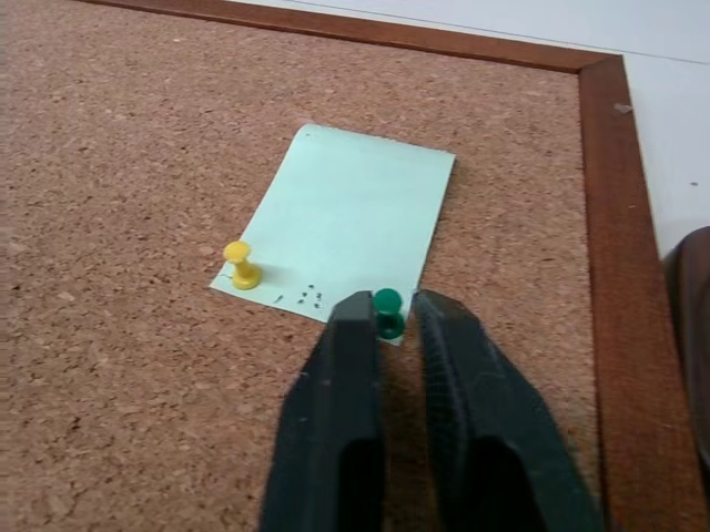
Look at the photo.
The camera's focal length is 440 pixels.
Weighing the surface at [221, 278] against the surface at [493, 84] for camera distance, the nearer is the surface at [221, 278].
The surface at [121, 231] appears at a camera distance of 12.2cm.
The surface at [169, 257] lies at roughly 11.7cm from the camera.
